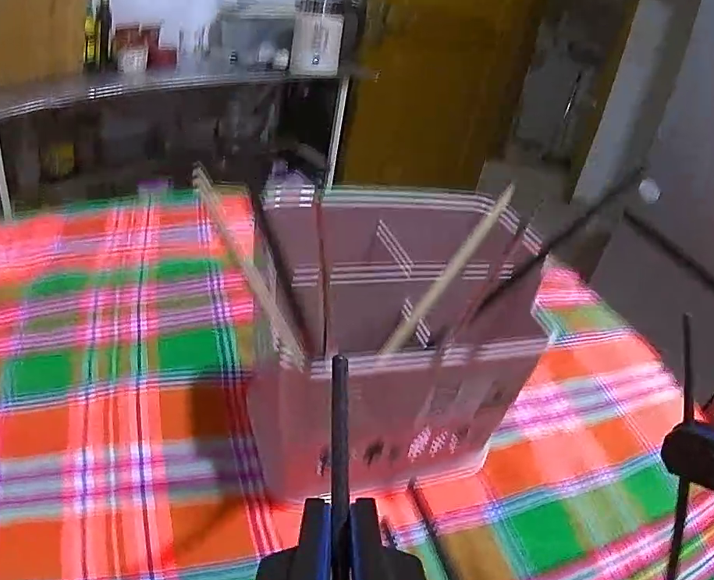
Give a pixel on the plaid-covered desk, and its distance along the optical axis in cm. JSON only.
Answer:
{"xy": [36, 467], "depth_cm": 22.7}

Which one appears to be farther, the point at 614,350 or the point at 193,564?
the point at 614,350

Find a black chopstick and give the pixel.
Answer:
(340, 435)

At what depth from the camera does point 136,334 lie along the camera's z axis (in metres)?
0.330

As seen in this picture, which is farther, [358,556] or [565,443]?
[565,443]

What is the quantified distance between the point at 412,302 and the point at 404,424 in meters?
0.063

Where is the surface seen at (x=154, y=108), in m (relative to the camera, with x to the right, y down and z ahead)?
(-0.651, -0.631, 1.422)

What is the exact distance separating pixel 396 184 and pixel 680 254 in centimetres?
115.9

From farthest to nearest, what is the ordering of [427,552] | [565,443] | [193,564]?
1. [565,443]
2. [427,552]
3. [193,564]

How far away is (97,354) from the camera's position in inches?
12.11

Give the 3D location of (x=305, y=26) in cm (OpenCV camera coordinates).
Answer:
(-14.1, -79.0, 126.1)

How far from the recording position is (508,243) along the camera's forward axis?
27.7 cm

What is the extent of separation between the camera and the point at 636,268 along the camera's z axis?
1.139 m

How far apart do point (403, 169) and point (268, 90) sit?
61.9 centimetres

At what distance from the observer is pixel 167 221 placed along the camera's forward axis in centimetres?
50.4

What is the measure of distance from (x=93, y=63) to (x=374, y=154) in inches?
41.09

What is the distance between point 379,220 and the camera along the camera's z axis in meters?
0.271

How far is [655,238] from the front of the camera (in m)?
1.078

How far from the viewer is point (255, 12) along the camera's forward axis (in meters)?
1.316
